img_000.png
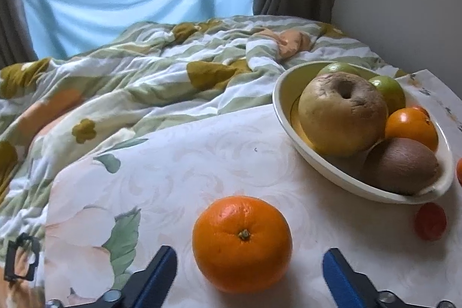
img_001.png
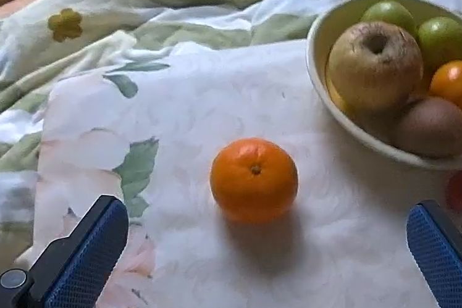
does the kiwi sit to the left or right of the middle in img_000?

right

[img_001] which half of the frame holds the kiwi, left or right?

right

